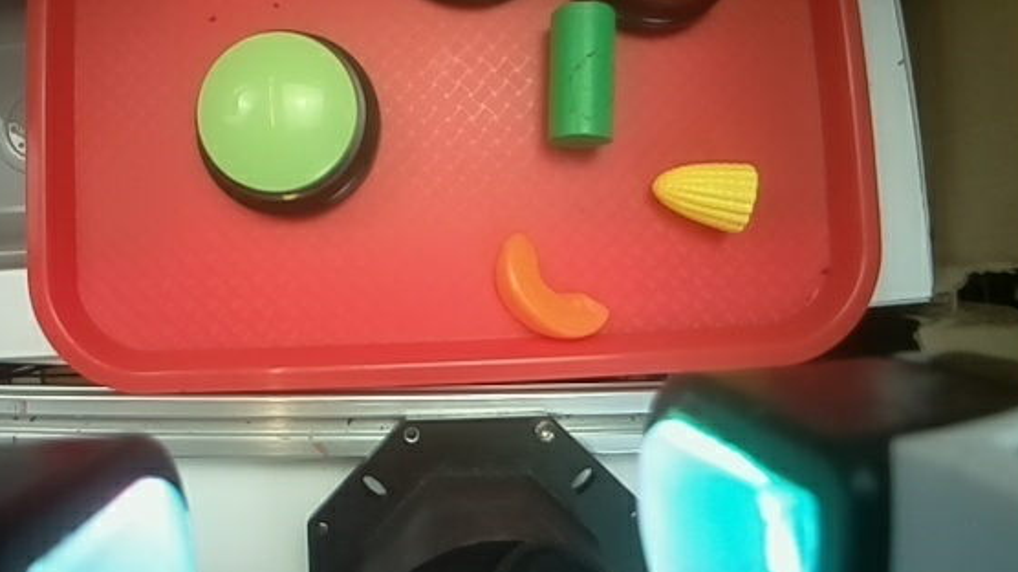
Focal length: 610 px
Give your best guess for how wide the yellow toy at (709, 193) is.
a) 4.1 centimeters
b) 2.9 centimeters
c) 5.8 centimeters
b) 2.9 centimeters
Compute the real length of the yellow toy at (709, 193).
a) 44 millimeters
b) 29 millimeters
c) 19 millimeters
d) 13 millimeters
a) 44 millimeters
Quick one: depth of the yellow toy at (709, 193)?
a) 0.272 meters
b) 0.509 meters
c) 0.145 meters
a) 0.272 meters
